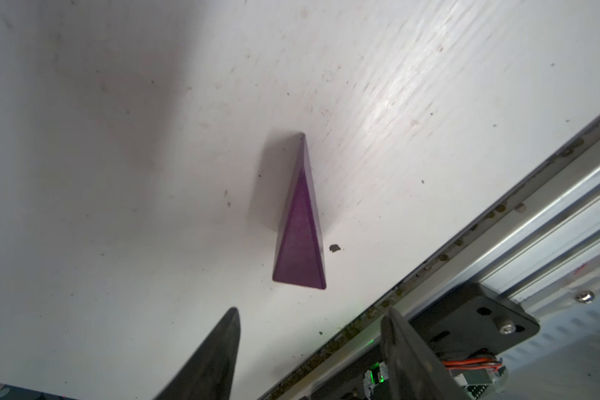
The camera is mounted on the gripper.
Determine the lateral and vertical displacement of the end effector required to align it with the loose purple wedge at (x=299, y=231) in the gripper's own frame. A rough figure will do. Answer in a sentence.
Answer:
Move 0 inches to the left and 1 inch up to align with the loose purple wedge at (x=299, y=231).
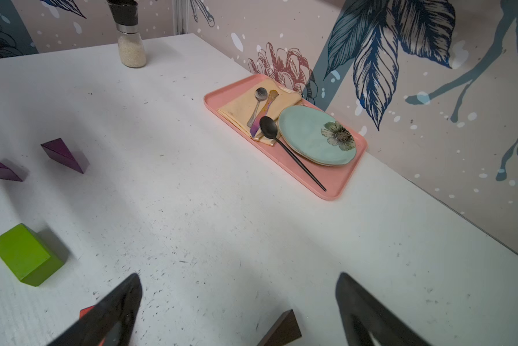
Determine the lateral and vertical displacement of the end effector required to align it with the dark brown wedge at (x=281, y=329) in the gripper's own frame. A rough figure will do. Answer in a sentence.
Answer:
Move 2 inches to the right and 6 inches down to align with the dark brown wedge at (x=281, y=329).
